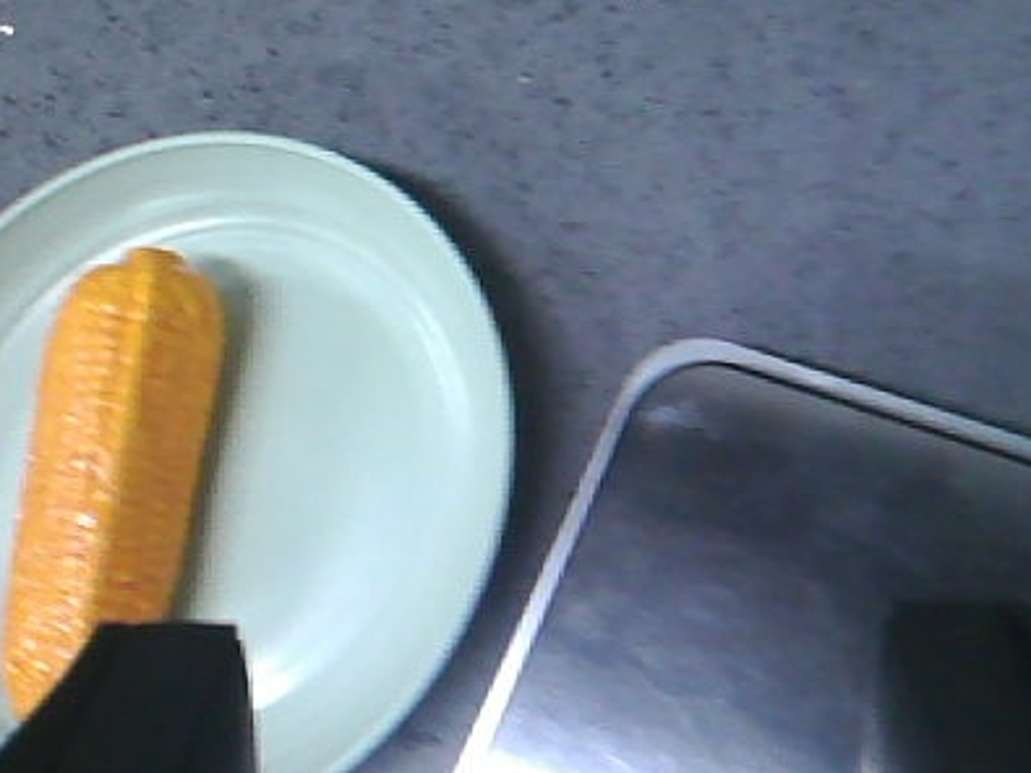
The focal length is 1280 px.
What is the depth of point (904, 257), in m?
0.340
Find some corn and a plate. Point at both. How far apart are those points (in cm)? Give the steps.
Corn: pixel (129, 382), depth ≈ 33.6 cm
Plate: pixel (361, 453), depth ≈ 35.4 cm
Offset across the image ≈ 6.1 cm
Depth offset = 35.4 − 33.6 = 1.8 cm
Total distance = √(offset across the image² + depth offset²) = √(6.1² + 1.8²) = 6.4 cm
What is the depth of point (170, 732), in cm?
9.1
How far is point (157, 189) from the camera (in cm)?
37.8
